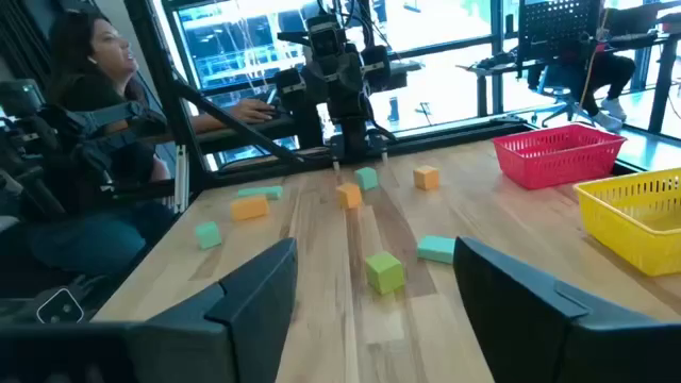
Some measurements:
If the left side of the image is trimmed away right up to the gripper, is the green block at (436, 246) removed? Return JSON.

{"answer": "no"}

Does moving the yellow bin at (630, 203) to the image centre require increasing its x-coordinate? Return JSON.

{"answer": "no"}

